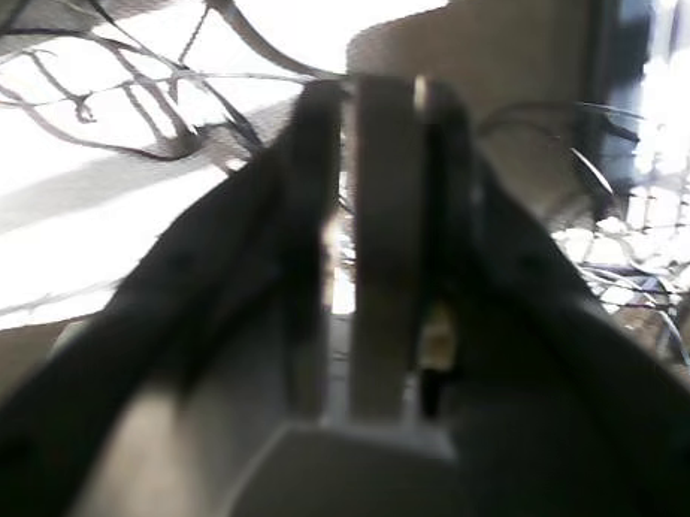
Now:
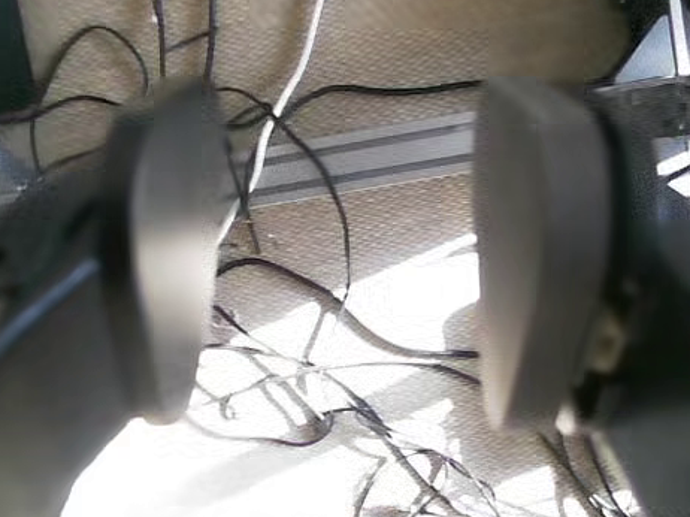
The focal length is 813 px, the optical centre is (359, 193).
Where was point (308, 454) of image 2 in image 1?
[173, 171]
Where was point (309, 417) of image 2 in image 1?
[179, 129]
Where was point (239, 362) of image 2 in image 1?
[102, 56]
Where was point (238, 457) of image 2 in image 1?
[92, 166]
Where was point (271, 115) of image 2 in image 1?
out of view
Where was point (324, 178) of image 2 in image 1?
out of view
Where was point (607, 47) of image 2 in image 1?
out of view
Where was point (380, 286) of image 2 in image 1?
out of view
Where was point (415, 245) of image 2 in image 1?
out of view
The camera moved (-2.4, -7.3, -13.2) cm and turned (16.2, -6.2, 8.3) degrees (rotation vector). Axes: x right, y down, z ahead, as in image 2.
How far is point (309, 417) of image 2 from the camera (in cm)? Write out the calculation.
Match in image 1: (179, 129)
Lens distortion: small
Corrected for the turn = (179, 129) rotated by (-16.2, 6.2, -8.3) degrees = (276, 381)
Parallax in y = 381 - 417 = -36 px
Pixels from centre = 381 - 193 = 188 px
Depth = (focal length * move down - pixels from centre * move ahead) / parallax = (813 * (-7.3) - 188 * (-13.2)) / (-36) = (-5934.9 - (-2481.6)) / (-36) = -3453.3 / (-36) = 95.9 cm
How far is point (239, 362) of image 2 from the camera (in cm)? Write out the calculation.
Match in image 1: (102, 56)
Lens distortion: small
Corrected for the turn = (102, 56) rotated by (-16.2, 6.2, -8.3) degrees = (196, 319)
Parallax in x = 196 - 239 = -43 px
Pixels from centre = 196 - 359 = -163 px
Depth = (focal length * move right - pixels from centre * move ahead) / parallax = (813 * (-2.4) - (-163) * (-13.2)) / (-43) = (-1951.2 - 2151.6) / (-43) = -4102.8 / (-43) = 95.4 cm
